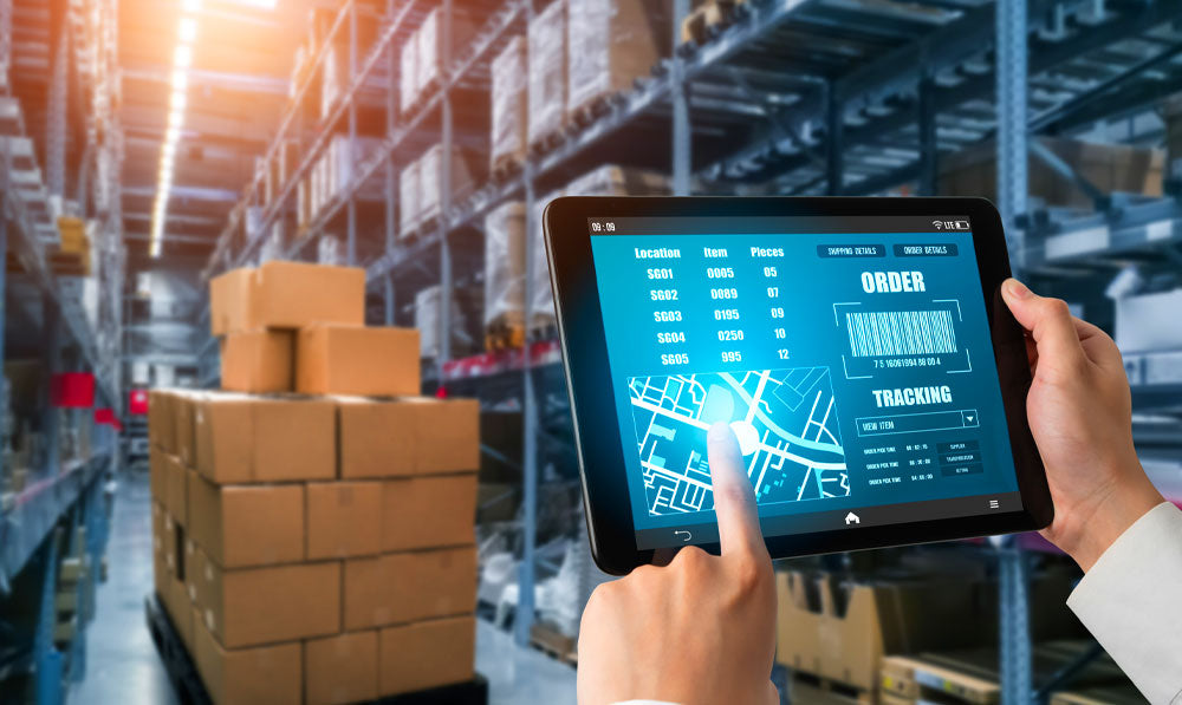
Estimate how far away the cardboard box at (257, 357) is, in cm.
423.8
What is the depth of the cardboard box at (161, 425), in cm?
490.2
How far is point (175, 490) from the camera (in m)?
4.219
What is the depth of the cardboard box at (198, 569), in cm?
368.4
